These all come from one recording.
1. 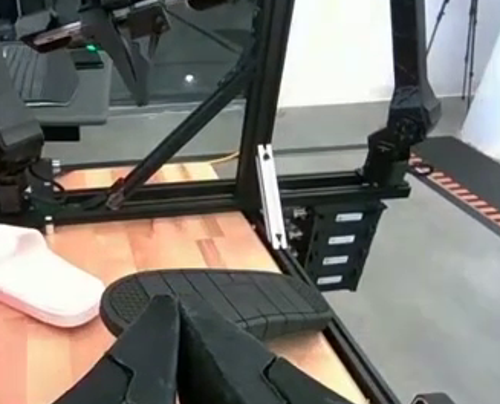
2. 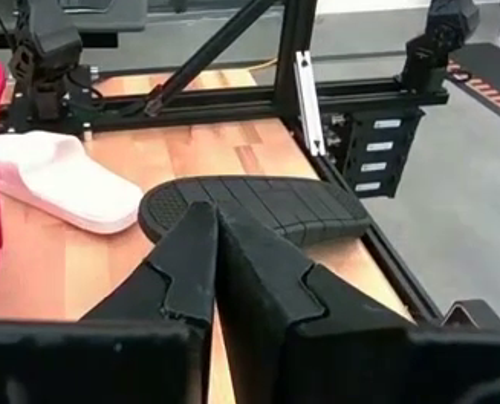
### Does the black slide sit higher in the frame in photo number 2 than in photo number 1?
yes

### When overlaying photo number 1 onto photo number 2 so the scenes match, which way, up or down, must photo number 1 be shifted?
up

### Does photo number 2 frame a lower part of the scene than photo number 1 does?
yes

